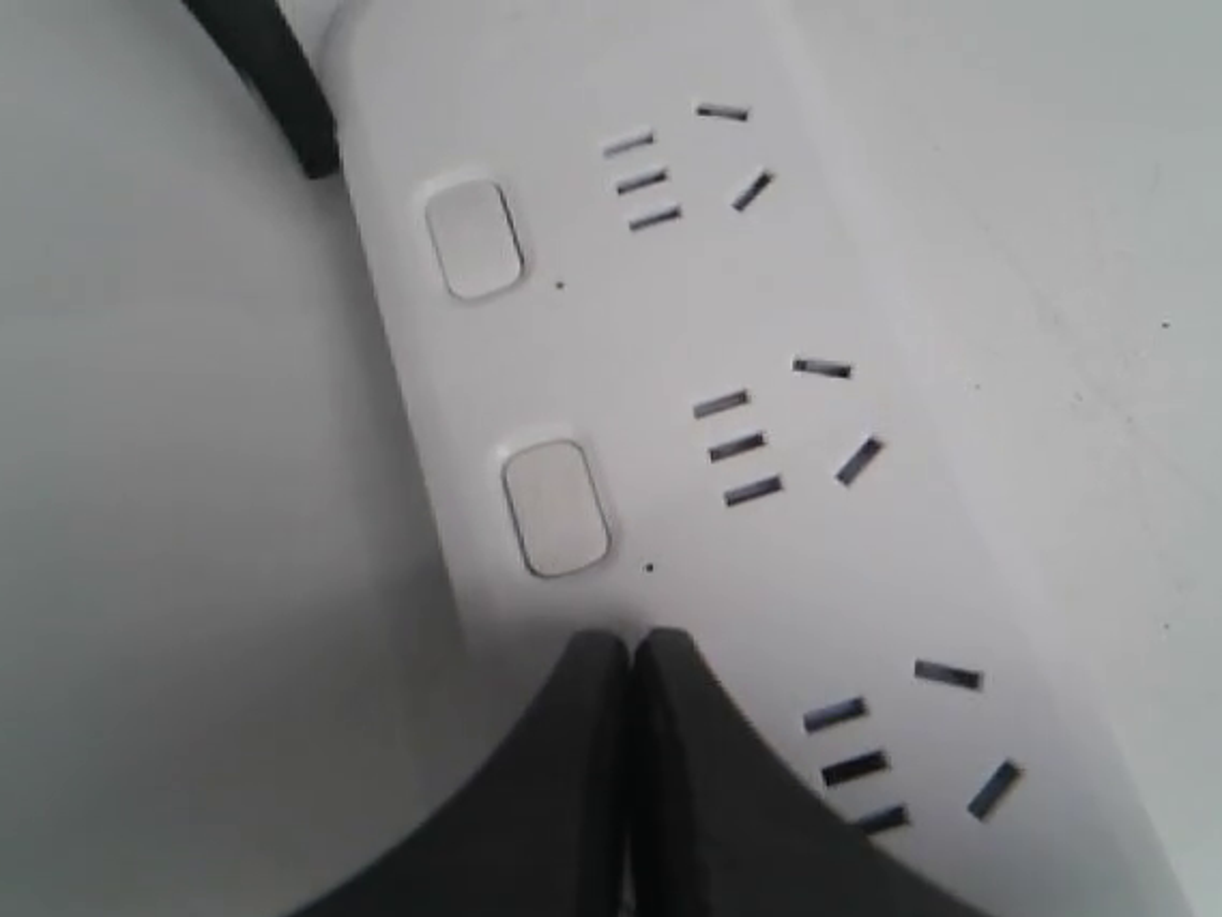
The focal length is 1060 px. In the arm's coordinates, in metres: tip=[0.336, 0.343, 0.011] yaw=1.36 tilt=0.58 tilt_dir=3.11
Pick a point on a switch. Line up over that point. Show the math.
Switch: at (469, 215)
Spot straight below the gripper: (642, 760)
Gap right in the picture ≈ -0.024 m
Gap up in the picture ≈ 0.072 m
Picture right, in the arm's axes = (cos(yaw), sin(yaw)) = (cos(1.36), sin(1.36)) = (0.209, 0.978)
Picture up, in the arm's axes = (-sin(yaw), cos(yaw)) = (-0.978, 0.209)
Move = gap right × picture right + gap up × picture up = -0.024 × (0.209, 0.978) + 0.072 × (-0.978, 0.209) = (-0.075, -0.008) m
Goal = tip + move = (0.336, 0.343) + (-0.075, -0.008) = (0.261, 0.335) m
Length of the move = √((-0.075)² + (-0.008)²) = 0.075 m
Already lined up (within 0.02 m)? 0.075 ≥ 0.02, so no
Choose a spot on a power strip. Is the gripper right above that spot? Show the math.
Power strip: at (673, 430)
Spot straight below the gripper: (642, 760)
Gap right in the picture ≈ 0.005 m
Gap up in the picture ≈ 0.041 m
Picture right, in the arm's axes = (cos(yaw), sin(yaw)) = (cos(1.36), sin(1.36)) = (0.209, 0.978)
Picture up, in the arm's axes = (-sin(yaw), cos(yaw)) = (-0.978, 0.209)
Move = gap right × picture right + gap up × picture up = 0.005 × (0.209, 0.978) + 0.041 × (-0.978, 0.209) = (-0.039, 0.013) m
Goal = tip + move = (0.336, 0.343) + (-0.039, 0.013) = (0.297, 0.356) m
Length of the move = √((-0.039)² + 0.013²) = 0.041 m
Lined up (within 0.02 m)? 0.041 ≥ 0.02, so no
